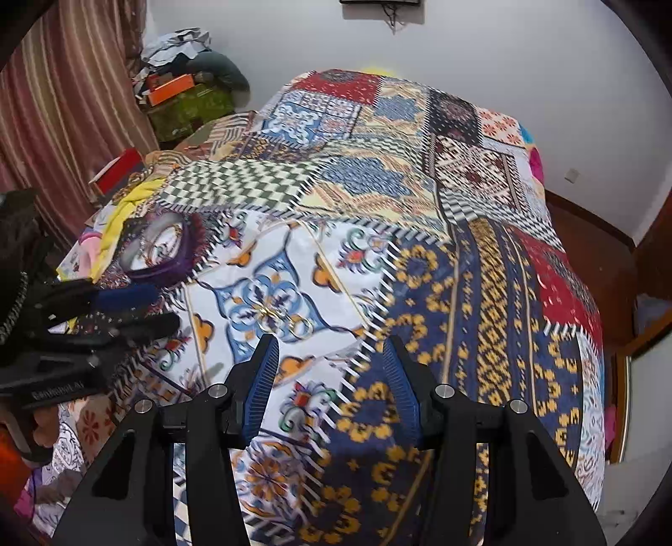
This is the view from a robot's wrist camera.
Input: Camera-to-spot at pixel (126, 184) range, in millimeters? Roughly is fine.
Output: about 886 mm
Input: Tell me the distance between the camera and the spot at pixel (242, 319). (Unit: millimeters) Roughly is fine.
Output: about 226 mm
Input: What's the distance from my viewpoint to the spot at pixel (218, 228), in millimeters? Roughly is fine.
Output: about 284 mm
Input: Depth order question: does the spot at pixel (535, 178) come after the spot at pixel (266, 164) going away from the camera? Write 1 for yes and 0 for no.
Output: 1
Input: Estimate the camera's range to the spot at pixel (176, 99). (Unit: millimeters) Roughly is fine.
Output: about 1045 mm
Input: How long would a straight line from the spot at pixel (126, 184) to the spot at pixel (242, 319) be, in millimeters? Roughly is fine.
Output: about 1187 mm
